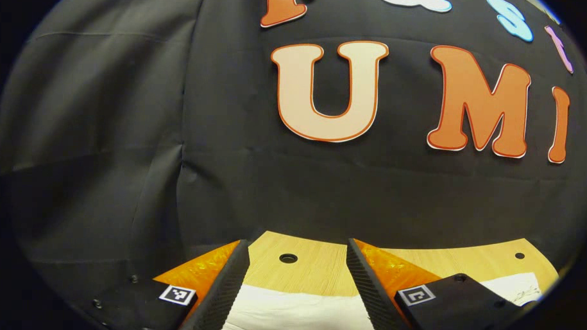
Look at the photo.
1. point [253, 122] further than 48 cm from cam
Yes.
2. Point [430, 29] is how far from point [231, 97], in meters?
Roughly 0.655 m.
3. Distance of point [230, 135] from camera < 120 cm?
Yes.
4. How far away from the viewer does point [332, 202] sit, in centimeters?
Roughly 60.3 cm.
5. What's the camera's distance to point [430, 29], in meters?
Roughly 0.355 m.
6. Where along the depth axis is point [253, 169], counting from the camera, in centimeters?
Roughly 67.2 cm.
